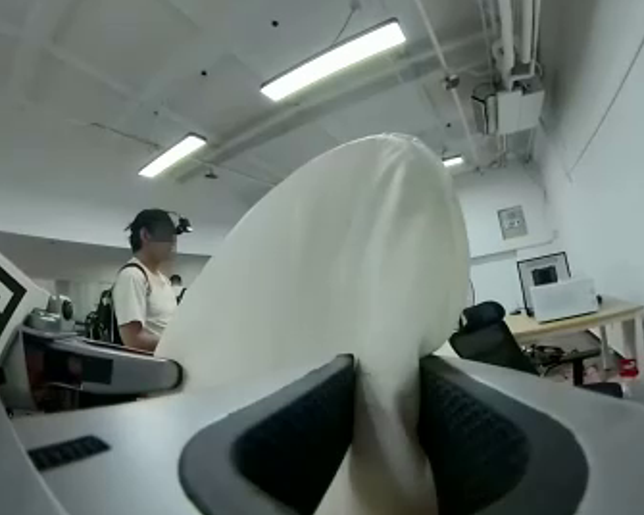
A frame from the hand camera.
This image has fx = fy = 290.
What's the distance from my viewpoint to the surface at x=558, y=41, in m?
1.68
what is distance between the surface at x=256, y=27 and the surface at x=483, y=10
Report lengths in m.
2.16
In the actual world, the surface at x=329, y=6 is how far from the surface at x=558, y=41, in m?
2.25
Distance between the surface at x=421, y=85 and the surface at x=579, y=72 please
Report lengths in m.
1.92
How far into the scene is the surface at x=329, y=6, counting from the camera, in m?
2.16
For my depth test, please say which of the surface at x=508, y=12 and the surface at x=421, y=85 is the farther object.
surface at x=421, y=85
Work out how far the surface at x=483, y=10 is from the camera's viewpoint. Report lengths in m.
1.66
